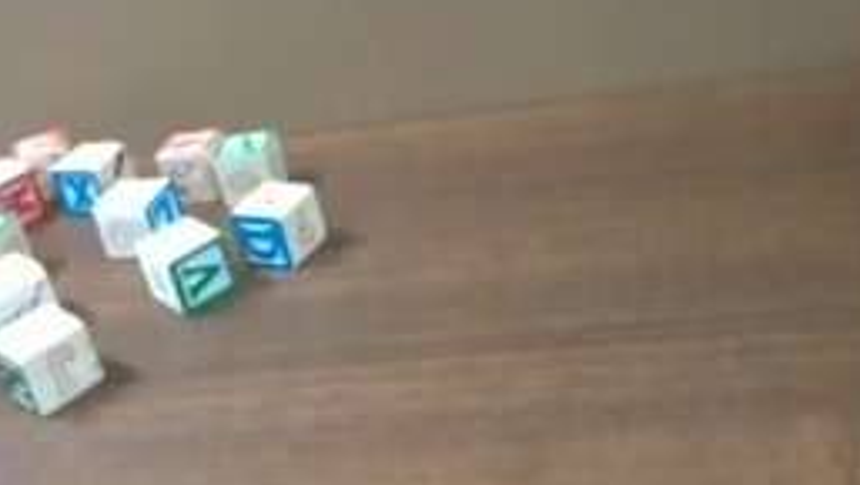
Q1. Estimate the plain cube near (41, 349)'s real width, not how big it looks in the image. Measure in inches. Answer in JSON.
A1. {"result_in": 1.5}

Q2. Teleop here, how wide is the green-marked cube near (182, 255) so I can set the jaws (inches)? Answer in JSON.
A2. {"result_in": 1.5}

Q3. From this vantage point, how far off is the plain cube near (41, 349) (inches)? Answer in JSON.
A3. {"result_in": 17.1}

